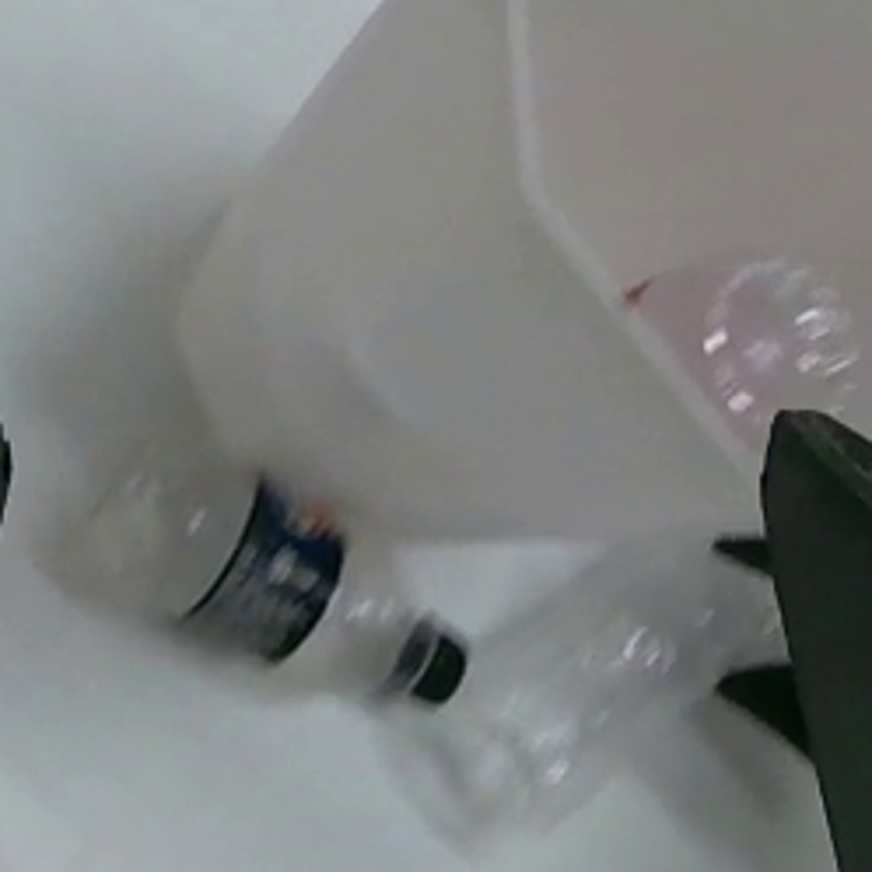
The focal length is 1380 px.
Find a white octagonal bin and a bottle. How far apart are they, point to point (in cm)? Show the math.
White octagonal bin: at (751, 5), depth ~ 43.1 cm
Bottle: at (190, 548), depth ~ 46.4 cm
Difference in the image plane ~ 25.3 cm
Depth difference = 46.4 - 43.1 = 3.3 cm
Total distance = sqrt(difference in the image plane**2 + depth difference**2) = sqrt(25.3**2 + 3.3**2) = 25.5 cm
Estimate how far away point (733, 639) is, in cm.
62.7
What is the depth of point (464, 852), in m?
0.540
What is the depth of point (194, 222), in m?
0.555
